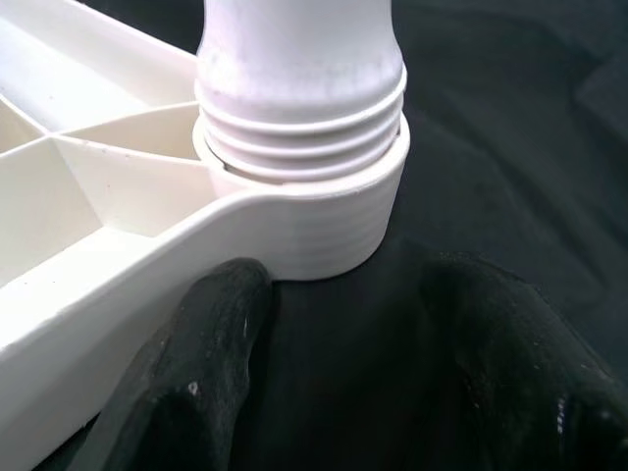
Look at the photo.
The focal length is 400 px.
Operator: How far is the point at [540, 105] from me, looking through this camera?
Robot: 17.3 centimeters, roughly.
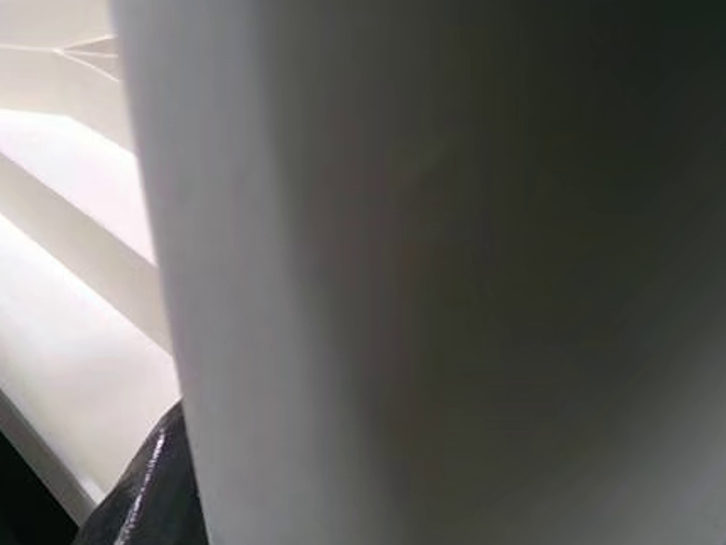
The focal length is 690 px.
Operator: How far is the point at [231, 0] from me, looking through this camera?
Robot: 4.5 centimeters, roughly.
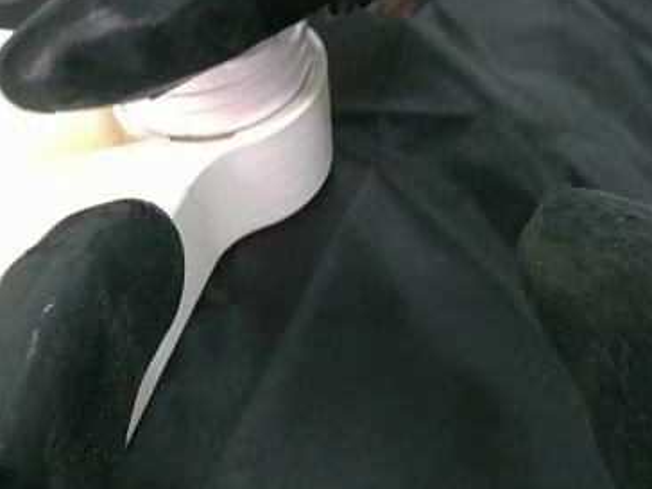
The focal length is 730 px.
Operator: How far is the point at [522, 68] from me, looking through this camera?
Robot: 23.5 centimeters, roughly.
